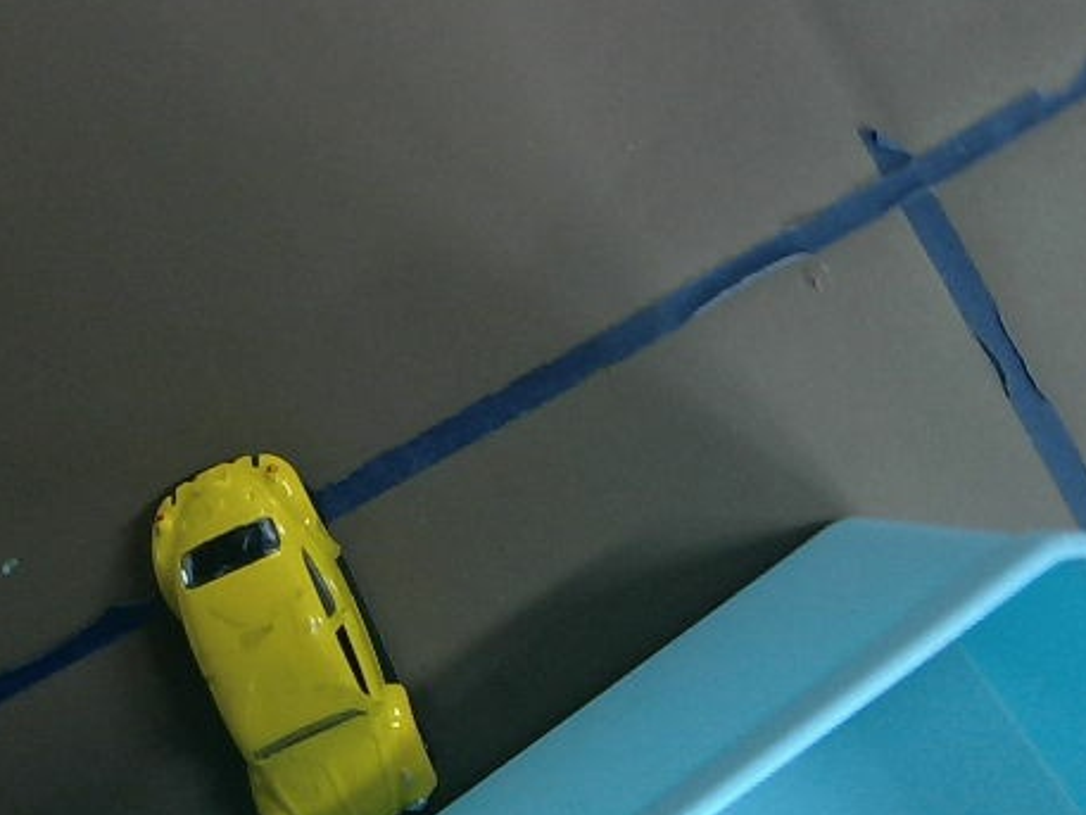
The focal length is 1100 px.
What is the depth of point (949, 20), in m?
0.310
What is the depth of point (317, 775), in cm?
27.3
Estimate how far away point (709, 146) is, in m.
0.309
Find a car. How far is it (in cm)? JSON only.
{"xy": [288, 654], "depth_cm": 27.0}
